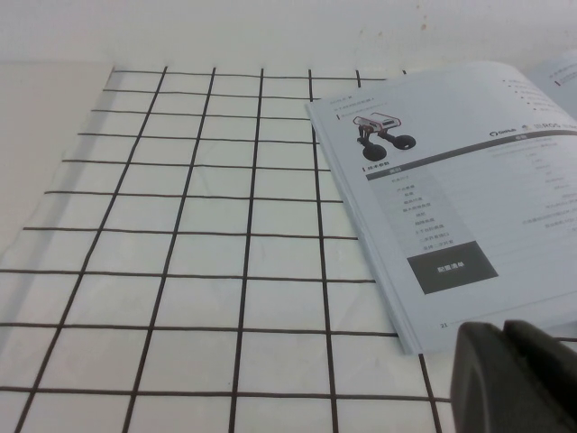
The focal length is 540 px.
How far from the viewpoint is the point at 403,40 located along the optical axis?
1.803 feet

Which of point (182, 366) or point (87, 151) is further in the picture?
point (87, 151)

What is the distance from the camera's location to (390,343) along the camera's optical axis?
0.296m

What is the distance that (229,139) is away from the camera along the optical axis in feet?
1.489

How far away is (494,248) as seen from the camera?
332mm

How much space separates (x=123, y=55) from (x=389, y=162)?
302 millimetres

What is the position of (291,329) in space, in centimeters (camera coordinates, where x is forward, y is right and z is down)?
(30.1, 0.4, 5.9)

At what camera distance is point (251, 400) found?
268mm

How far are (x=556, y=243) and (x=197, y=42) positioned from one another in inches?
15.04

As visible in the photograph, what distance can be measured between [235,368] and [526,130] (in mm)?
285

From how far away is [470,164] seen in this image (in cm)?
39.4

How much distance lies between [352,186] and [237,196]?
0.278 ft

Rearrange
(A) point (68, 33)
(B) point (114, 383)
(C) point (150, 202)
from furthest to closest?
(A) point (68, 33)
(C) point (150, 202)
(B) point (114, 383)

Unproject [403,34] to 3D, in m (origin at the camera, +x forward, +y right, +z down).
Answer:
(0.546, 0.118, -0.189)

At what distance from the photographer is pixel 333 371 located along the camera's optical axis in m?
0.281

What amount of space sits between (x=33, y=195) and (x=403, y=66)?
1.239 feet

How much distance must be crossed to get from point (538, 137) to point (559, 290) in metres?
0.147

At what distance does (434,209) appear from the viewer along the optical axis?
1.201 feet

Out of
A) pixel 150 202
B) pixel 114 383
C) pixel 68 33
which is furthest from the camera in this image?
pixel 68 33

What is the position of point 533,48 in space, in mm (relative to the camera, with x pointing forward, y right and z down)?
(561, 253, -180)

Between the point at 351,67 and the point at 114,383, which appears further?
the point at 351,67

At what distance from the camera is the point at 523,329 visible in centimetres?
10.5

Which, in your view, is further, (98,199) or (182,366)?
(98,199)
